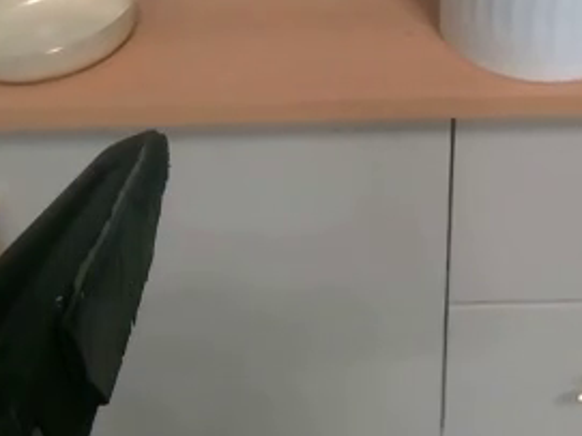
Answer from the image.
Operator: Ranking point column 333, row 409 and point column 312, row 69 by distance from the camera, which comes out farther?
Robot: point column 333, row 409
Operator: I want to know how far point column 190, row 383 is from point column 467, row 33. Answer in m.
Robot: 0.418
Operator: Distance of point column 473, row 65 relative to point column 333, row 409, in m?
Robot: 0.393
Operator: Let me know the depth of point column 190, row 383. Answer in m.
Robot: 0.669
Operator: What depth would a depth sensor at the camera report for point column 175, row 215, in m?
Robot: 0.508
